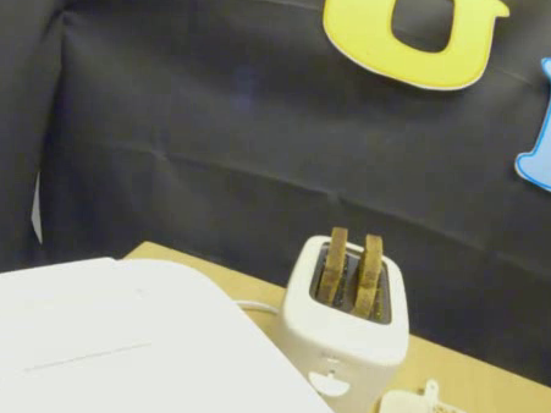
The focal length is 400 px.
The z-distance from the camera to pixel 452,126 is 659 mm.
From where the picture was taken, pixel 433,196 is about 696 mm away.
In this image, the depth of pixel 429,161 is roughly 682 mm.
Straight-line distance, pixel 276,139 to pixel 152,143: 247 mm.
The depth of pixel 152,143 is 754 mm.
